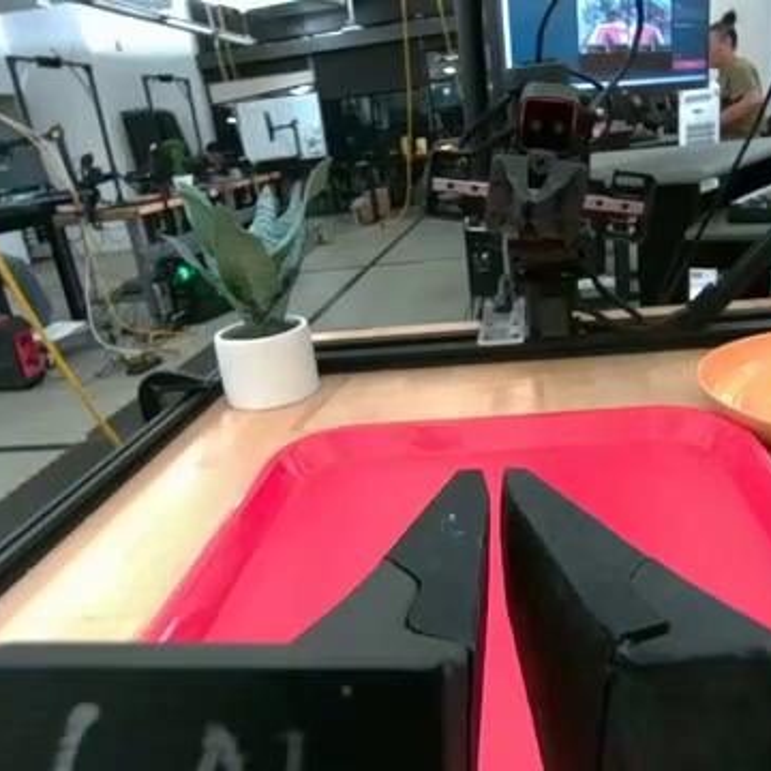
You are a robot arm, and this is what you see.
What's the range from the camera to the tray located at x=660, y=467?
Options: 492 mm | 837 mm
492 mm
From the wrist camera, does the tray located at x=660, y=467 show up left or right of the gripper?
Options: right | left
right
